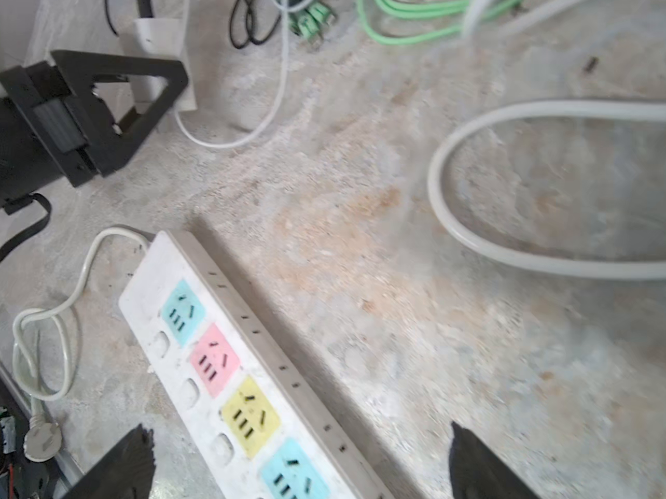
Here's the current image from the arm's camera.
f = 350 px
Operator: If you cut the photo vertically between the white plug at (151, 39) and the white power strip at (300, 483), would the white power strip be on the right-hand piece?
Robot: Yes
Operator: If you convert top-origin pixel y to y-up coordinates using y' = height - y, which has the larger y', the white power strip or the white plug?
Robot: The white plug
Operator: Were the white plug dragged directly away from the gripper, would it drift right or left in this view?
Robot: Left
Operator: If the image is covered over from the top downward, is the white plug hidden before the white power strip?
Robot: Yes
